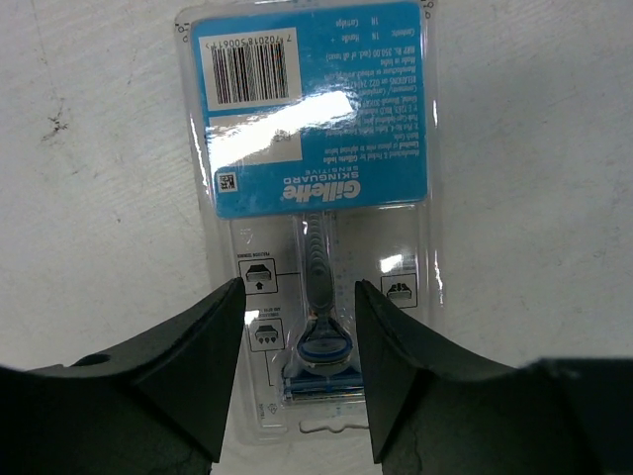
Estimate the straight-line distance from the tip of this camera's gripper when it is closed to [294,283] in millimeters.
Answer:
26

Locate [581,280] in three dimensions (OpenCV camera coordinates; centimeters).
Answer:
(12.0, 1.7, 17.3)

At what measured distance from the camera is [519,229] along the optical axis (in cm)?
16.8

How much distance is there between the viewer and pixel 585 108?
0.157 meters

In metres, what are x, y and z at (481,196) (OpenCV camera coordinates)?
(0.071, -0.019, 0.166)

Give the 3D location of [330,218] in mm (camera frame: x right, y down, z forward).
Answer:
(7, -10, 167)

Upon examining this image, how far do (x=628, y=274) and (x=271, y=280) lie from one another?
0.526 ft

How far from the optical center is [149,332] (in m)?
0.093

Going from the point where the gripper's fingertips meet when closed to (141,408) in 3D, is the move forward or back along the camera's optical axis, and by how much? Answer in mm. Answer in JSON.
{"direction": "back", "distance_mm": 87}

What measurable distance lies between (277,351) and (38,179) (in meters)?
0.129

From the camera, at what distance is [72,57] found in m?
0.155

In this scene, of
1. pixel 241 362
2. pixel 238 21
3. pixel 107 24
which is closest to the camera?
pixel 238 21

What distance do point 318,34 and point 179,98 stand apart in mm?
63

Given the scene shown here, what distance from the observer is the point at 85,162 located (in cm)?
16.4

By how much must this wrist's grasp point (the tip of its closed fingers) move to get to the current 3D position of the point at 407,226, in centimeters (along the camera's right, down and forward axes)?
(4.5, -2.4, 1.9)

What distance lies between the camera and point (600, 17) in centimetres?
15.0

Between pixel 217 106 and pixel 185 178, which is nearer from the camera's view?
pixel 217 106

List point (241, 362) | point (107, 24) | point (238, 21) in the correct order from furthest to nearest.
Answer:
point (241, 362) → point (107, 24) → point (238, 21)

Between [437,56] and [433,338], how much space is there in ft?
0.386

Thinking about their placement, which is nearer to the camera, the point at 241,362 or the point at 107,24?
the point at 107,24

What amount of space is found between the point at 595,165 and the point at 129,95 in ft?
0.645

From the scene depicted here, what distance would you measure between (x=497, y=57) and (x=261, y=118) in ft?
0.320

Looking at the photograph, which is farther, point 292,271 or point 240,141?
point 292,271

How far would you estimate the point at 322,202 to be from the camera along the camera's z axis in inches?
5.71

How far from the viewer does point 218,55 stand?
13.4cm

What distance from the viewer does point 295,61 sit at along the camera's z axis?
13.5 cm

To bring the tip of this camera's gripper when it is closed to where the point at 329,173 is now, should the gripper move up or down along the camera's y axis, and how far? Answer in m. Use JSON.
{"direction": "up", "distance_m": 0.042}
